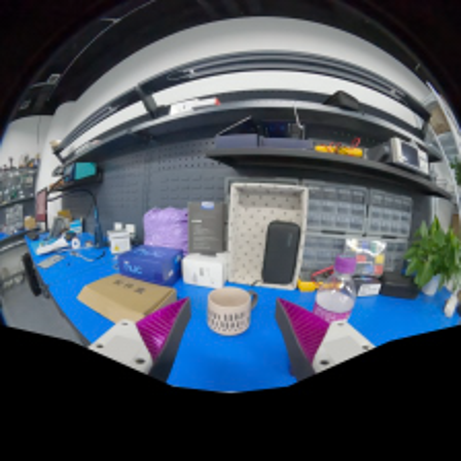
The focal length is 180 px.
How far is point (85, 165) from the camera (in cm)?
94.6
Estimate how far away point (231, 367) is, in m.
0.262
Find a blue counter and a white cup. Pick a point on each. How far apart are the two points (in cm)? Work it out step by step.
Blue counter: pixel (247, 361), depth ≈ 27.8 cm
White cup: pixel (229, 311), depth ≈ 33.5 cm
Gap across the image ≈ 9.7 cm
Depth gap = 33.5 - 27.8 = 5.7 cm
Total distance = √(gap across the image² + depth gap²) = √(9.7² + 5.7²) = 11.3 cm
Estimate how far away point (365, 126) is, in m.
0.487
